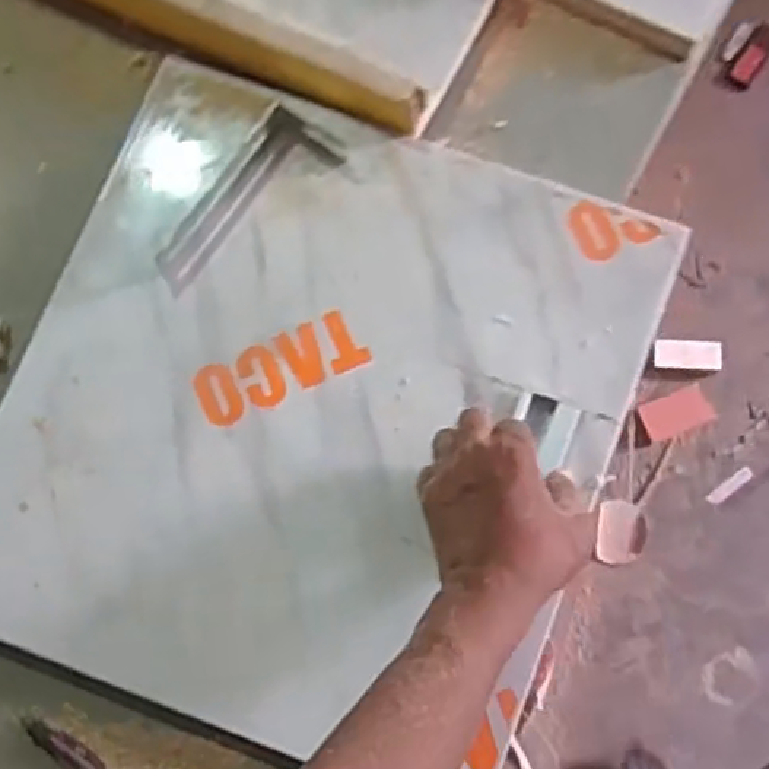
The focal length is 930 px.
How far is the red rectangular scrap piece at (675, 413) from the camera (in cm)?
148.5
